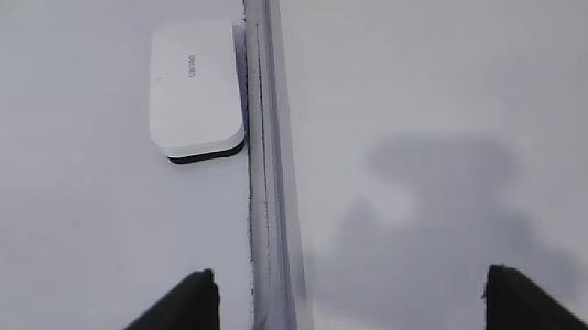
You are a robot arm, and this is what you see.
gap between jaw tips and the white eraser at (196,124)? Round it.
28 centimeters.
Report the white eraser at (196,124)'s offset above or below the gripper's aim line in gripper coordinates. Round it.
Down: 4 centimeters.
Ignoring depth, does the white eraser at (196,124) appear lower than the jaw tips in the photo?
No.
